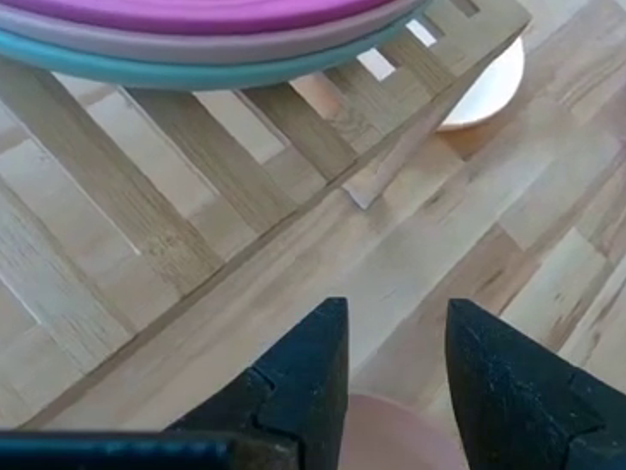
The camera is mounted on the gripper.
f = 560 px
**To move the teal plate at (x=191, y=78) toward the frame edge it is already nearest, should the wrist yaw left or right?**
right

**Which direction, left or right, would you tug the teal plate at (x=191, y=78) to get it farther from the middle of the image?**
left

